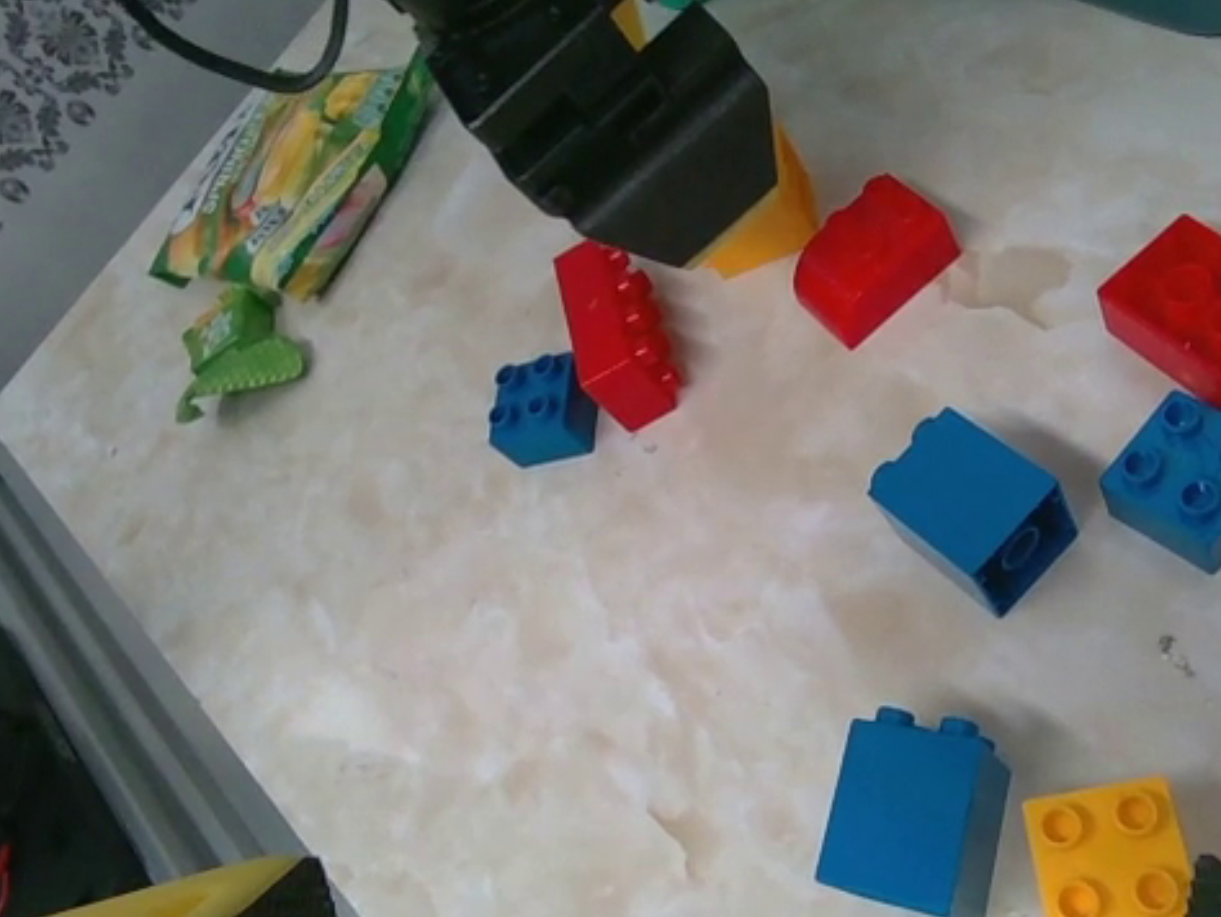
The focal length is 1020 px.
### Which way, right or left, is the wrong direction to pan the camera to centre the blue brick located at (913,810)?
left

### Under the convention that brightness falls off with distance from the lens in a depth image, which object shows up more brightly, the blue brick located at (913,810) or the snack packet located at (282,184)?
the blue brick

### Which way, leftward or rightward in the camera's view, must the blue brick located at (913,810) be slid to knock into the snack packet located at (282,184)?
leftward

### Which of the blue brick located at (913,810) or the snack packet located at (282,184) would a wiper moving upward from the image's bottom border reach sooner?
the blue brick

